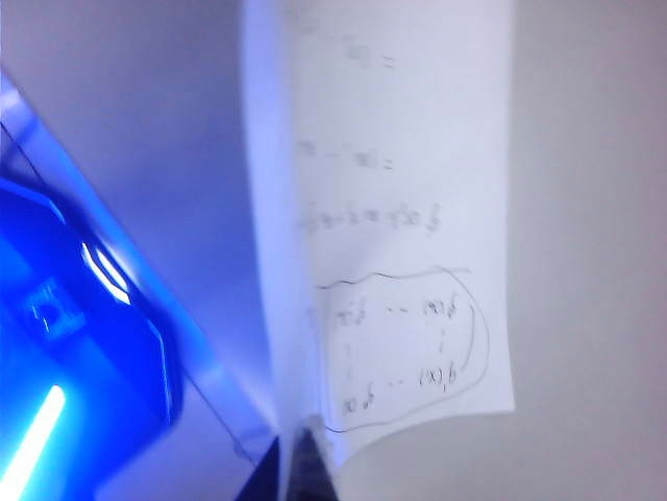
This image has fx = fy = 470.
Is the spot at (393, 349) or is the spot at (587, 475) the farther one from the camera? the spot at (587, 475)
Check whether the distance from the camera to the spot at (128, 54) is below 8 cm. no
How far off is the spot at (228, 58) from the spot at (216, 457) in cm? 15.7 cm
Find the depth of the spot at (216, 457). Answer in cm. 19.0 cm
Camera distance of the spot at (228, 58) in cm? 18.3 cm
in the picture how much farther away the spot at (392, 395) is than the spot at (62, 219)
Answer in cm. 3.9 cm
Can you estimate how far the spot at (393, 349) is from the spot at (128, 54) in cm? 15.6 cm
